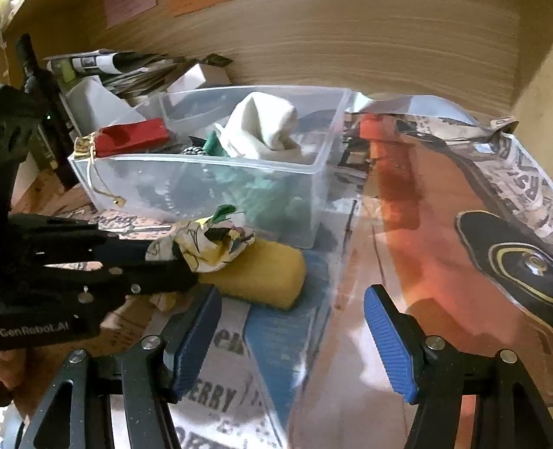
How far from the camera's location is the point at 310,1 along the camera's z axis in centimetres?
26.6

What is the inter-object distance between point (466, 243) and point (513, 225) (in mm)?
71

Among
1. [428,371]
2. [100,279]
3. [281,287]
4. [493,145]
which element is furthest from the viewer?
[493,145]

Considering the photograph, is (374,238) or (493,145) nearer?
(374,238)

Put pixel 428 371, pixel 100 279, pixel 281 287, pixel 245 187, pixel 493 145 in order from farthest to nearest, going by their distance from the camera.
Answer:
1. pixel 493 145
2. pixel 245 187
3. pixel 281 287
4. pixel 100 279
5. pixel 428 371

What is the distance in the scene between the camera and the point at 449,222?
18.9cm

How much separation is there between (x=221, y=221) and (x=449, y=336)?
14.6 cm

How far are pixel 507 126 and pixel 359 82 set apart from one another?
22.5 centimetres

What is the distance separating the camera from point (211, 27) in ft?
1.089

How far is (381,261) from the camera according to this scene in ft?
0.570

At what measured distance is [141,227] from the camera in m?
0.234

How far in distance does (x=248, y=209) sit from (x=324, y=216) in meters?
0.067

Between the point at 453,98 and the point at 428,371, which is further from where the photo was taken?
the point at 453,98

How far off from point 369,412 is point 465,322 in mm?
77

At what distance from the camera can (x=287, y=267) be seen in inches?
5.82

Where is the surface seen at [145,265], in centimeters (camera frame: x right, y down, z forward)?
(-7.0, 2.2, 12.9)

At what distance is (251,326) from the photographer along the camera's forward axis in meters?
0.151

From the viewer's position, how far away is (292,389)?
0.117m

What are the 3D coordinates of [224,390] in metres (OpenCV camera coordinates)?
(-0.029, 0.089, 0.121)

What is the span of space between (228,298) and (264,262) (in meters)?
0.040

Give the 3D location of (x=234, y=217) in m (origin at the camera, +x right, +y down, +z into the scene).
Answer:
(-0.025, -0.004, 0.154)

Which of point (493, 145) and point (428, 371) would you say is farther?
point (493, 145)

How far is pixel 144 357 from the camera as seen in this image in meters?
0.067
